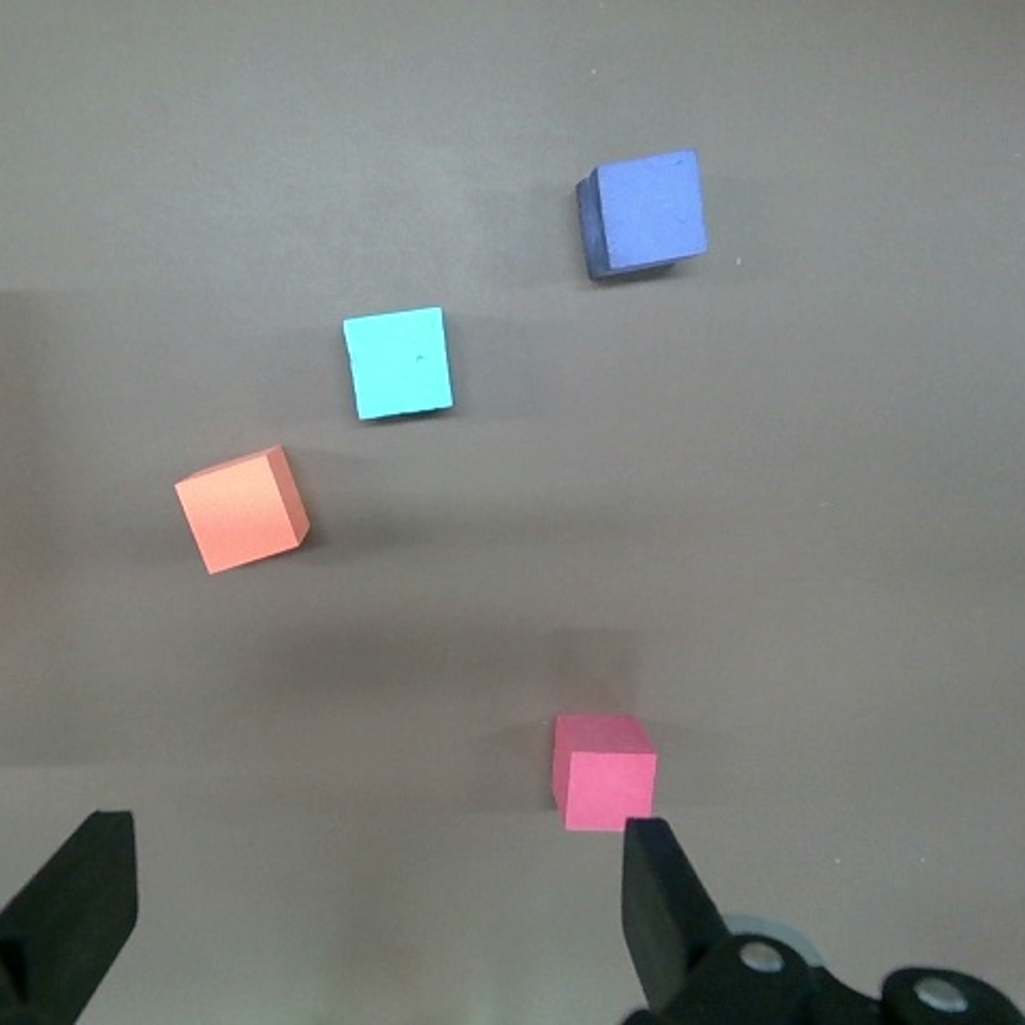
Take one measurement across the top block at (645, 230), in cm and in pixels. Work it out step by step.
True size ≈ 6.1 cm
Endpoints: (634, 161), (651, 268)
Size in the image = √((651 − 634)² + (268 − 161)²) = 108 px
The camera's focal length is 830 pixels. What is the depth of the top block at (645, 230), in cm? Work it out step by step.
Depth = focal length × true size / size in the image = 830 × 6.1 / 108 = 46.9 cm
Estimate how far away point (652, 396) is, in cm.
56.0
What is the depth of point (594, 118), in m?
0.522
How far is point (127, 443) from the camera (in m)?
0.558
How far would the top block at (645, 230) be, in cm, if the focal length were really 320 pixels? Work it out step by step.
Depth = focal length × true size / size in the image = 320 × 6.1 / 108 = 18.1 cm
